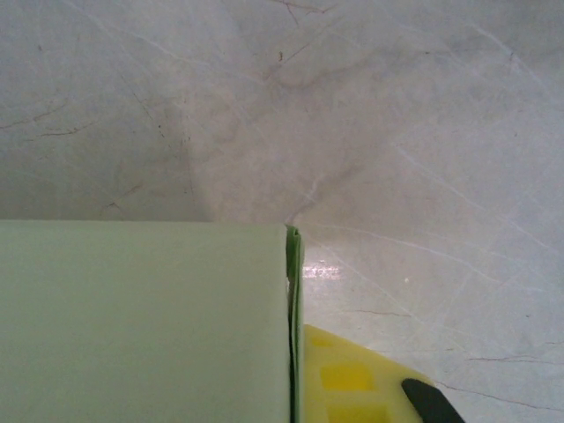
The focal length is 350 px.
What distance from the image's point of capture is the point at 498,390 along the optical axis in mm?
137

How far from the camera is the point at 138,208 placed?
108mm

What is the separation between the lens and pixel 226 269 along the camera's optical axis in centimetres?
6.9

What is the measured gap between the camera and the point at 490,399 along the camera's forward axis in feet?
0.46

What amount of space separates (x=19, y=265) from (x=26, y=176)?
0.05m

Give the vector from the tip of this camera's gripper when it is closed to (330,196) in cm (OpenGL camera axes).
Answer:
(1.4, 4.0, -1.2)

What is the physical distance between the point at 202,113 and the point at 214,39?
1.9 cm

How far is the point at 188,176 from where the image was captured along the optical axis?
0.10m

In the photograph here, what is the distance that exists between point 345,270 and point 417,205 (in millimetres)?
31

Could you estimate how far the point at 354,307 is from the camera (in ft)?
0.40

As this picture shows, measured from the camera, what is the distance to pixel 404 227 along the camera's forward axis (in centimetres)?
10.8

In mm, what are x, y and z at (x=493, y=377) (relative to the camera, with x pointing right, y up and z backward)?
(84, -64, -134)

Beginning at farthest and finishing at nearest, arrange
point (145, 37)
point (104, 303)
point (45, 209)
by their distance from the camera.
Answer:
point (45, 209) > point (145, 37) > point (104, 303)

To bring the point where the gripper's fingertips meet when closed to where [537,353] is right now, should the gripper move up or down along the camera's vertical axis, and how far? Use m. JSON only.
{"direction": "down", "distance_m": 0.018}

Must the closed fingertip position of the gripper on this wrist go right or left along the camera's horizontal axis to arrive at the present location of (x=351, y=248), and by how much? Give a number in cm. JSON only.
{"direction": "right", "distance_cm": 2.2}

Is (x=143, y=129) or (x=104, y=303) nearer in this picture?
(x=104, y=303)

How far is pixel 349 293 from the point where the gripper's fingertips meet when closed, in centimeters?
3.6

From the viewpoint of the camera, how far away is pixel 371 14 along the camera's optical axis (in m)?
0.08

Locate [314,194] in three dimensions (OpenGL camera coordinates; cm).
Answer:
(1.1, 0.6, -10.4)

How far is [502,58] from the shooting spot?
3.44 inches

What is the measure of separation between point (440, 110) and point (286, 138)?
0.139 feet

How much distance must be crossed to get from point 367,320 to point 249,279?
0.07 m

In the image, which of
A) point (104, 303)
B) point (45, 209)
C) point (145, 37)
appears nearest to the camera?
point (104, 303)

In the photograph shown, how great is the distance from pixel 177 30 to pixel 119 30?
0.01m

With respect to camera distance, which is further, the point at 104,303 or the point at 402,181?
the point at 402,181

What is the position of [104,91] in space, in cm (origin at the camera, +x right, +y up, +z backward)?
(-4.7, 3.3, -9.4)
